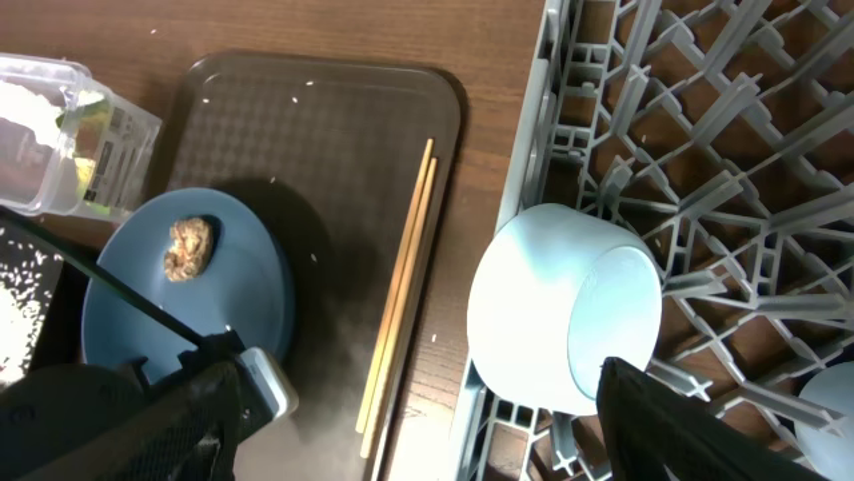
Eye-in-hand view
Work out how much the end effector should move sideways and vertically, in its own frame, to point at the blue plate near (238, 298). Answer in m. left 0.164 m, down 0.134 m
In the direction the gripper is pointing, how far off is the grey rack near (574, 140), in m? 0.253 m
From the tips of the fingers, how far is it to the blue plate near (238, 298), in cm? 32.7 cm
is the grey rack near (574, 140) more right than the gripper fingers yes
